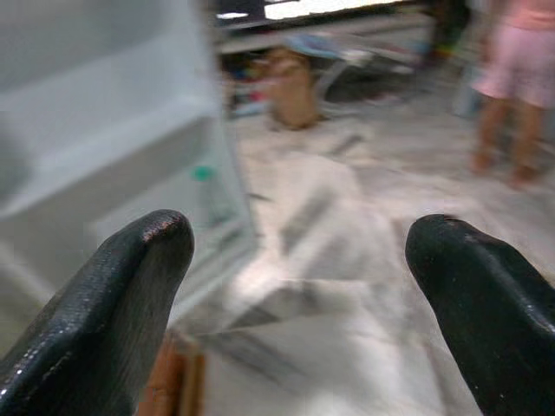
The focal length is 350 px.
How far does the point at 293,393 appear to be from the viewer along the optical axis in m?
0.831

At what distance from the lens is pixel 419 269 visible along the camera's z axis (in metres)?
0.101

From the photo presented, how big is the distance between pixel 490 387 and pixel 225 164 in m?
0.599

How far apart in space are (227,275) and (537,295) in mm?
726

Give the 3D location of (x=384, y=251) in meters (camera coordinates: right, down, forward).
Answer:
(0.320, 0.135, 1.078)

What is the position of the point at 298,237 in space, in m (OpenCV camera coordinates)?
(0.064, 0.101, 1.173)

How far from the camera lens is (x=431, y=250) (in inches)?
3.57

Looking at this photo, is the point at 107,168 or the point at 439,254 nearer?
the point at 439,254

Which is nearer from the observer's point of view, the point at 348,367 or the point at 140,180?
the point at 140,180

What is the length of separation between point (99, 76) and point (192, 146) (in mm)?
170

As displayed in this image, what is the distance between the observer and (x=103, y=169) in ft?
1.640

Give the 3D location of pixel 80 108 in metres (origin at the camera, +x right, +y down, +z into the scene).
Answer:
(-0.272, -0.135, 0.483)

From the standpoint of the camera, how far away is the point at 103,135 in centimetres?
51.4

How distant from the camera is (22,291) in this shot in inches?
20.02

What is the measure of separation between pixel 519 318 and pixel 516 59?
1216 millimetres

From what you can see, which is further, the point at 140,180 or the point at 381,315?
the point at 381,315

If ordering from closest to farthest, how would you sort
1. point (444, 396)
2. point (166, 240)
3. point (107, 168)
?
point (166, 240) < point (107, 168) < point (444, 396)

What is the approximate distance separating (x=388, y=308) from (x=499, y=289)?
3.101ft

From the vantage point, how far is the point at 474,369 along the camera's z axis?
0.249ft

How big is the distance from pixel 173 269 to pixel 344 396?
0.857 metres

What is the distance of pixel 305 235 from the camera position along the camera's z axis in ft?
3.865

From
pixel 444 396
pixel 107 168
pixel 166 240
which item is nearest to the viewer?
pixel 166 240

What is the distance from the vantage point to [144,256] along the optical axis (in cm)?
7.2
